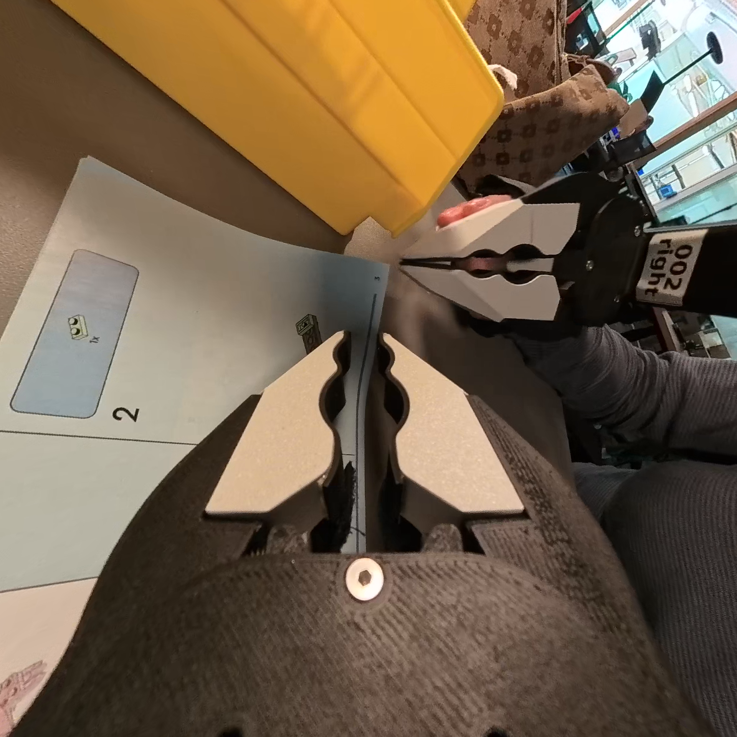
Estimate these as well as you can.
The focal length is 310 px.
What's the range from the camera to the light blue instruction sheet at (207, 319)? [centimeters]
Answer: around 12.2 centimeters
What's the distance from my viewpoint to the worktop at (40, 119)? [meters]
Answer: around 0.105 meters
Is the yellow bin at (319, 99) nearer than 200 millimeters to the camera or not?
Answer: yep
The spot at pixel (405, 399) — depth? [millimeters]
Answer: around 96 millimeters
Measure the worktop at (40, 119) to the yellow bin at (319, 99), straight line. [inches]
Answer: around 3.8 inches
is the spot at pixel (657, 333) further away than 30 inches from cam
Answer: yep
